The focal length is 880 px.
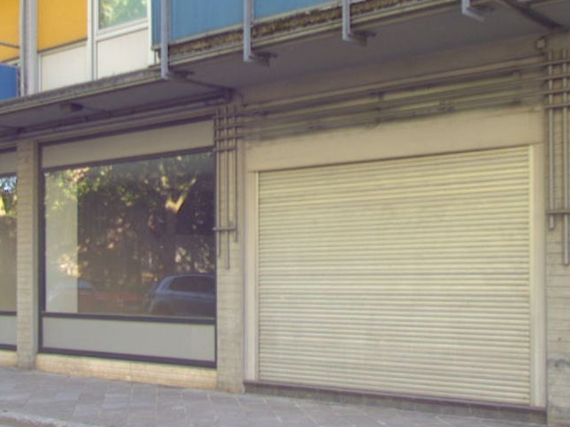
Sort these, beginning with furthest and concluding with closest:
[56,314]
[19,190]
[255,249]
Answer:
[19,190] > [56,314] > [255,249]

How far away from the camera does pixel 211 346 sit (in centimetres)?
1080

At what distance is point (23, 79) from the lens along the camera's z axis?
12.9 m

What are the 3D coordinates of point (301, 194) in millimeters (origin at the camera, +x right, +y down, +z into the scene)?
(164, -210, 10065)

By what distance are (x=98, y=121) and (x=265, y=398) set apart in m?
4.38

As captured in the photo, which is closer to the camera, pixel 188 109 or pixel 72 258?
pixel 188 109

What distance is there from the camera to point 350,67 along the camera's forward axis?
31.6ft

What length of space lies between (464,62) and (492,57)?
0.28 m

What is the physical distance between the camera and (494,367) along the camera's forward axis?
8.66 metres

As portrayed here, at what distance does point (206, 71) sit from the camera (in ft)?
31.2

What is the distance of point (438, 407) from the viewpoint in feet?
29.2

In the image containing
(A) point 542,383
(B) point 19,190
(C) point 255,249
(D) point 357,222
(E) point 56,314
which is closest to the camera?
(A) point 542,383

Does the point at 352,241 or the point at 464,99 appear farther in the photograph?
the point at 352,241

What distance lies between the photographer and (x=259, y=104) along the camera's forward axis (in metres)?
10.5

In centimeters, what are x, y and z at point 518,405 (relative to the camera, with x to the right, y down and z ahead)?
(218, 176, 843)

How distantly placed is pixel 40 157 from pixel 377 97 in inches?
224

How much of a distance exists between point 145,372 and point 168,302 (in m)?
9.45

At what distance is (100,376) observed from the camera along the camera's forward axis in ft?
38.8

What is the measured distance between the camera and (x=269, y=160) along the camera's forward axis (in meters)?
10.3

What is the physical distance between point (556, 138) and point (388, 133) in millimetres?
1807

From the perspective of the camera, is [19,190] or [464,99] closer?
[464,99]

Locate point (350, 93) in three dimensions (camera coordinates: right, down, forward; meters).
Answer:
(0.68, -1.23, 9.53)

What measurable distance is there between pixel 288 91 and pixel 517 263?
3216 millimetres
